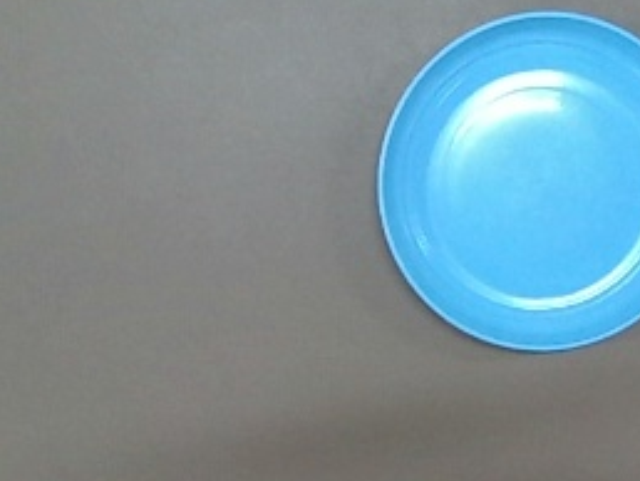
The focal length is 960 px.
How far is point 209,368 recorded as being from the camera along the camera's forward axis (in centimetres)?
60.4

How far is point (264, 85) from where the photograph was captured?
592 millimetres

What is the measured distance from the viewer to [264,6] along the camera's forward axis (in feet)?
1.934

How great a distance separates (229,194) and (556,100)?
0.672 feet

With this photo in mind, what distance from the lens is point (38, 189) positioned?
0.604 m

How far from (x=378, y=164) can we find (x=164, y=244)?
139mm

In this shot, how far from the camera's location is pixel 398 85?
587 millimetres

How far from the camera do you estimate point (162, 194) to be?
0.599 m

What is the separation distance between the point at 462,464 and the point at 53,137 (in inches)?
12.67

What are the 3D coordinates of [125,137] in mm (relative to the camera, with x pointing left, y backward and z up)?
(116, -599, 60)

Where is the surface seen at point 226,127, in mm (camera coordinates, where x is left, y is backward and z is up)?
(55, -595, 66)

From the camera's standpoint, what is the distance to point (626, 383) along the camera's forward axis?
23.12 inches

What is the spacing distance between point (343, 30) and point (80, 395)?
0.277 m

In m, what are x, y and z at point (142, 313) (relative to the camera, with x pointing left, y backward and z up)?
(0.109, -0.605, -0.046)

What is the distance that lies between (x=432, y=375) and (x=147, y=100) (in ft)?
0.789

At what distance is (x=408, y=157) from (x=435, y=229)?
0.046m

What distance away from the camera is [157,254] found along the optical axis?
0.602 meters

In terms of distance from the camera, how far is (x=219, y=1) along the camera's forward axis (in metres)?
0.591
